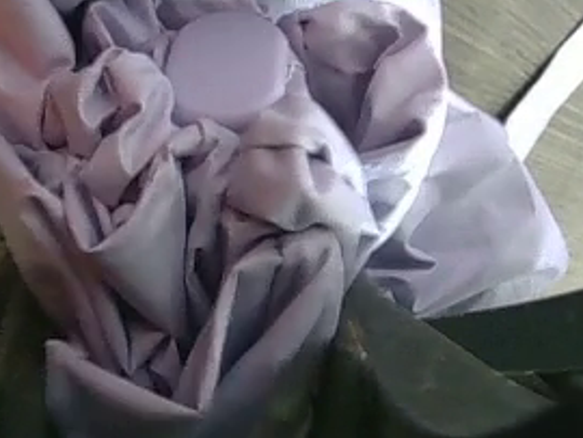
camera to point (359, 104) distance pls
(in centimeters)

11.3

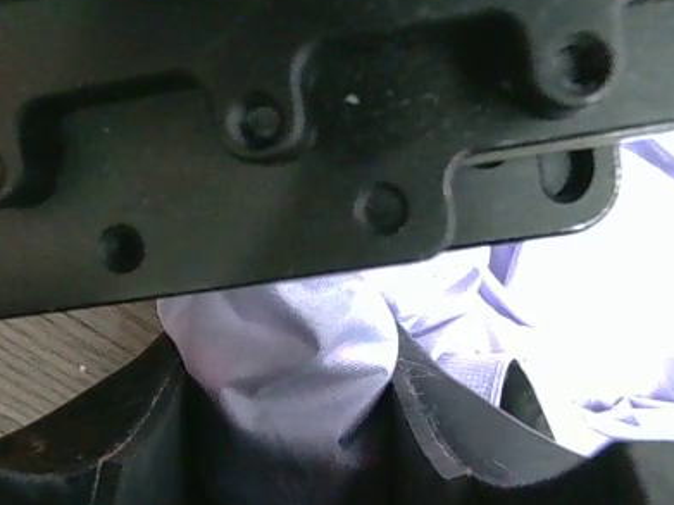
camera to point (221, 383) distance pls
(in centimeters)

10.2

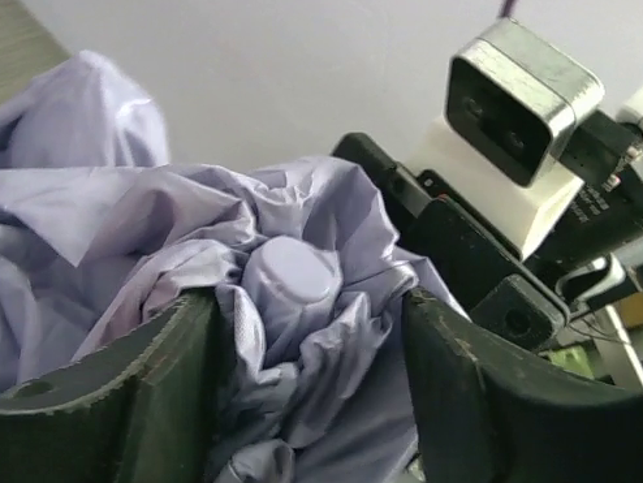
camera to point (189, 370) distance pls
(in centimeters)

10.6

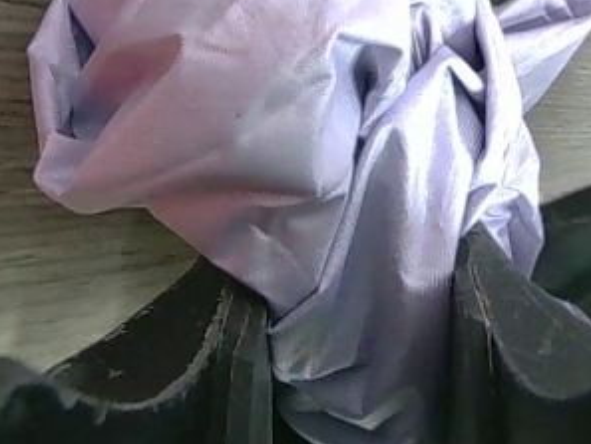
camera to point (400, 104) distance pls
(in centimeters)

11.0

